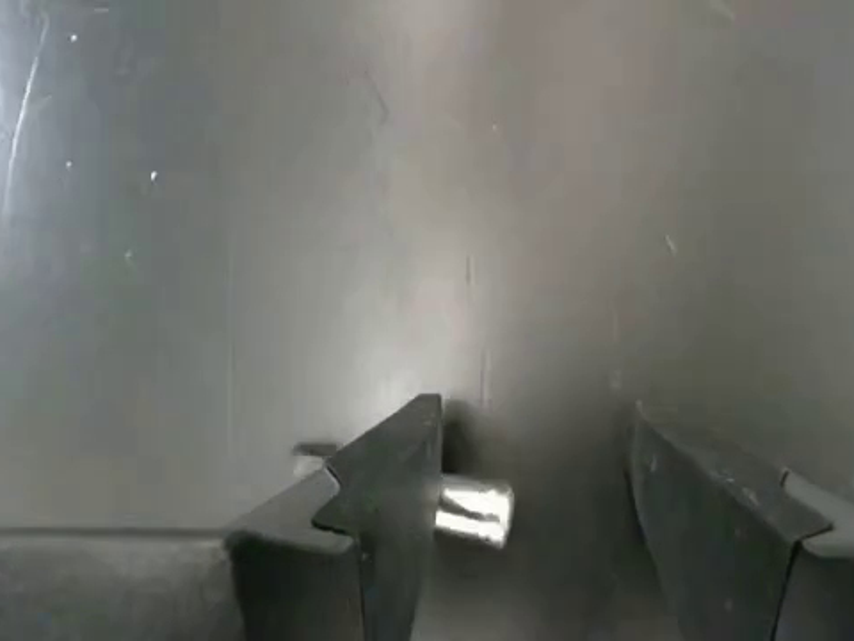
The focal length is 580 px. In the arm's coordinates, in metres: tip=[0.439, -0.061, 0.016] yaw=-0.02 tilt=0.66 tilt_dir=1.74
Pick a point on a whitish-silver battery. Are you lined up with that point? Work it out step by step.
Whitish-silver battery: pixel (477, 513)
Spot straight below the gripper: (538, 428)
Gap right in the picture ≈ -0.013 m
Gap up in the picture ≈ -0.016 m
Picture right, in the arm's axes = (cos(yaw), sin(yaw)) = (cos(-0.02), sin(-0.02)) = (1.000, -0.020)
Picture up, in the arm's axes = (-sin(yaw), cos(yaw)) = (0.020, 1.000)
Move = gap right × picture right + gap up × picture up = -0.013 × (1.000, -0.020) + (-0.016) × (0.020, 1.000) = (-0.013, -0.016) m
New position = tip + move = (0.439, -0.061) + (-0.013, -0.016) = (0.426, -0.077) m
Distance to move = √((-0.013)² + (-0.016)²) = 0.021 m
Lined up (within 0.02 m)? 0.021 ≥ 0.02, so no
